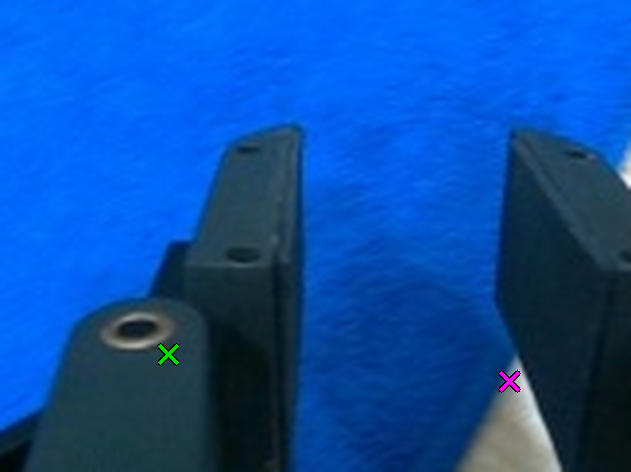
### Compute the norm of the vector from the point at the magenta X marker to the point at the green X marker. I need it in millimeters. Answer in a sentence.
It comes to 57 millimeters.

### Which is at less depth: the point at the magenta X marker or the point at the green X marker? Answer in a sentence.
The point at the green X marker is closest.

